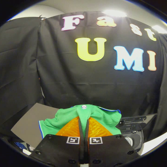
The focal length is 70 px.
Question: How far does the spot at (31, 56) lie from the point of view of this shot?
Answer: 63.6 cm

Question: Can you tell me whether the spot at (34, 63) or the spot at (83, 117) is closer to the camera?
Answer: the spot at (83, 117)

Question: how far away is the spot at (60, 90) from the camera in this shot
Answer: 87.7 cm

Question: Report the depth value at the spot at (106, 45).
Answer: 65.3 cm

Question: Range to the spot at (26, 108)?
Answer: 64.0 cm

